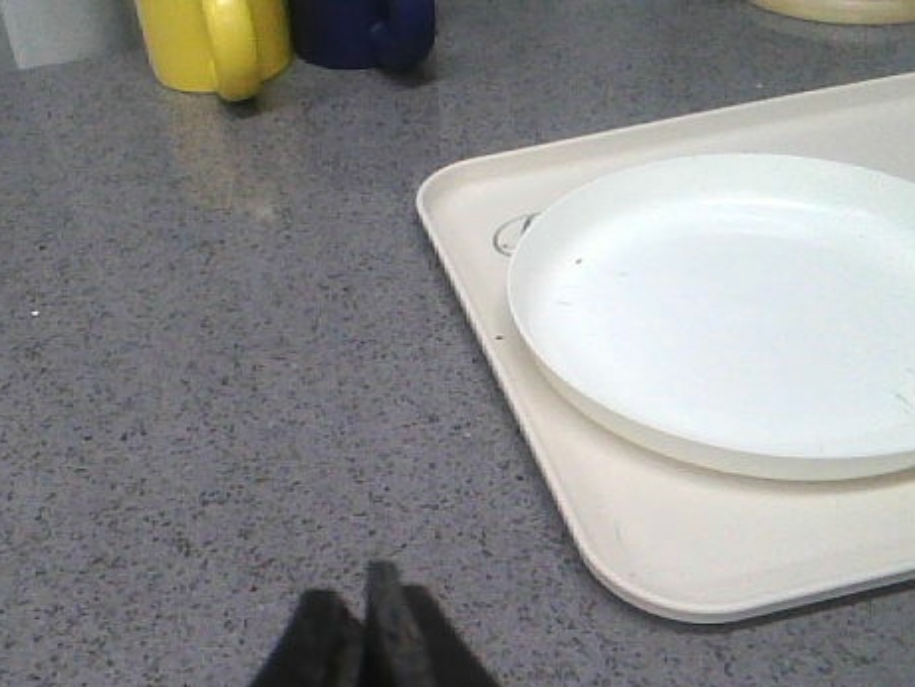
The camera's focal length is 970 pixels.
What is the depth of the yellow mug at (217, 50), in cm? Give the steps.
Actual span: about 8.4 cm
Endpoints: (147, 50), (290, 50)
Span in pixels = 290 - 147 = 143 px
Depth = focal length * actual span / span in pixels = 970 * 8.4 / 143 = 57.0 cm
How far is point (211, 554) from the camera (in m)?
0.313
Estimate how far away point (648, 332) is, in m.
0.368
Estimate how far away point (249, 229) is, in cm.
45.9
